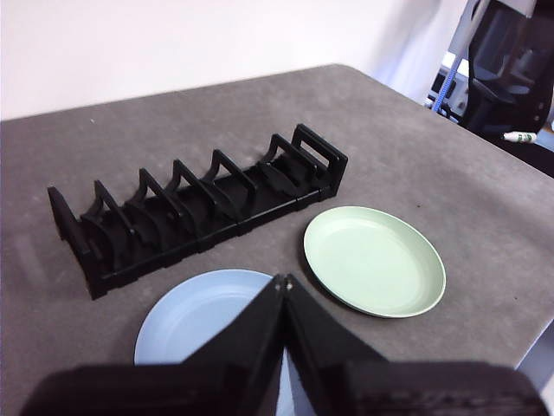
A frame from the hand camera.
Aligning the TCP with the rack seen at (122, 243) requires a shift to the left.
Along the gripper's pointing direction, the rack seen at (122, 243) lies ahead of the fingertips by 33cm.
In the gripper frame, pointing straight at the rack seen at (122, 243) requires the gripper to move down.
